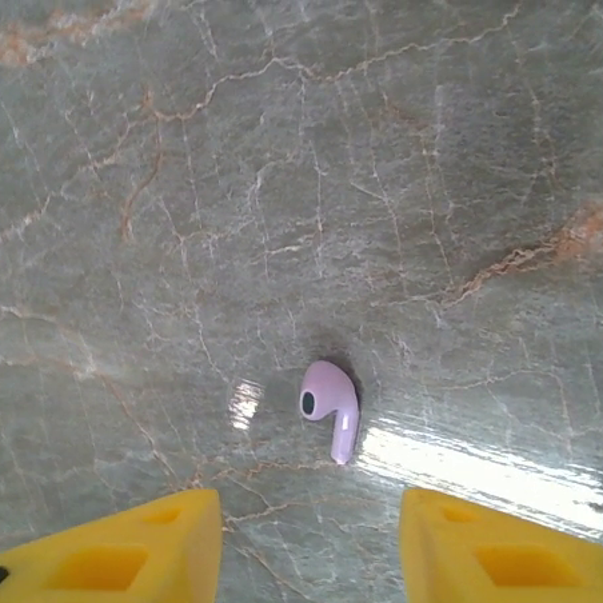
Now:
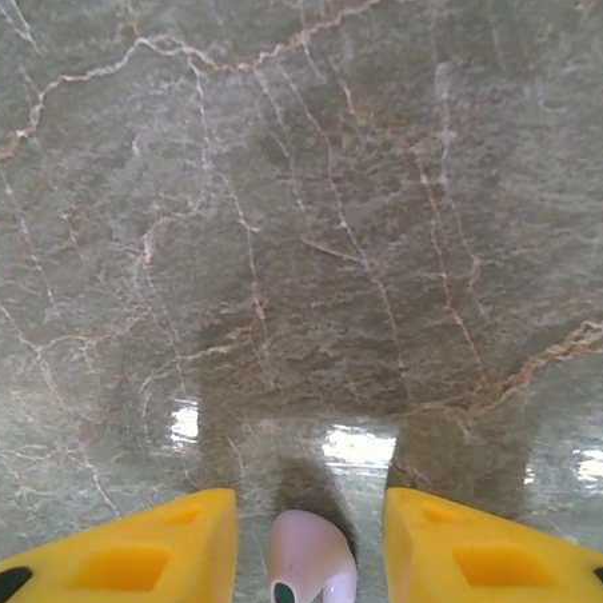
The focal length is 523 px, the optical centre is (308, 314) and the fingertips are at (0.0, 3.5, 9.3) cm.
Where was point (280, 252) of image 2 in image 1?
[336, 189]
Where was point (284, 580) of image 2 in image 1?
[310, 390]
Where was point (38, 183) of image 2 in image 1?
[202, 135]
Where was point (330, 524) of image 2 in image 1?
[345, 375]
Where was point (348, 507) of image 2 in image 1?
[358, 366]
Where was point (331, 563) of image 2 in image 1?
[342, 400]
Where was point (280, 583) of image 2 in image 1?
[307, 392]
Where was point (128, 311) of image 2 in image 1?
[241, 218]
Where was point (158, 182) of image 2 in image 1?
[271, 140]
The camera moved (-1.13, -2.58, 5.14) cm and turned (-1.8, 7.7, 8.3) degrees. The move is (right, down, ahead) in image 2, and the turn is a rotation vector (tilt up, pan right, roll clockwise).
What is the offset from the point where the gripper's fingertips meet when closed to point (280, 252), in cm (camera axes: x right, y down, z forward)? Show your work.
Same point in image 1: (336, 189)
Lens distortion: small
Without the rotation = (336, 189) rotated by (1.8, -7.7, -8.3) degrees = (246, 173)
Parallax in y = 173 - 252 = -79 px
Pixels from centre = 173 - 314 = -141 px
Depth = (focal length * move down - pixels from centre * move ahead) / parallax = (523 * (-2.58) - (-141) * 5.14) / (-79) = (-1349.34 - (-724.74)) / (-79) = -624.6 / (-79) = 7.9 cm
Right of the camera = (x - centre x) * depth / focal length = (280 - 308) * 7.9 / 523 = -0.4 cm
Down from the camera = (y - centre y) * depth / focal length = (252 - 314) * 7.9 / 523 = -0.9 cm
From the fingertips = (right, down, depth) - fingertips = (-0.4, -0.9, 7.9) - (0.0, 3.5, 9.3) = (-0.4, -4.4, -1.4) cm
Between the fingers? no
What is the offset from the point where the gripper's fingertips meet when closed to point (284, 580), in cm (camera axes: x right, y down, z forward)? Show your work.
Same point in image 1: (310, 390)
Lens distortion: small
Without the rotation = (310, 390) rotated by (1.8, -7.7, -8.3) degrees = (250, 378)
Parallax in y = 378 - 580 = -202 px
Pixels from centre = 378 - 314 = 64 px
Depth = (focal length * move down - pixels from centre * move ahead) / parallax = (523 * (-2.58) - 64 * 5.14) / (-202) = (-1349.34 - 328.96) / (-202) = -1678.3 / (-202) = 8.3 cm
Right of the camera = (x - centre x) * depth / focal length = (284 - 308) * 8.3 / 523 = -0.4 cm
Down from the camera = (y - centre y) * depth / focal length = (580 - 314) * 8.3 / 523 = 4.2 cm
From the fingertips = (right, down, depth) - fingertips = (-0.4, 4.2, 8.3) - (0.0, 3.5, 9.3) = (-0.4, 0.7, -1.0) cm
Between the fingers? yes
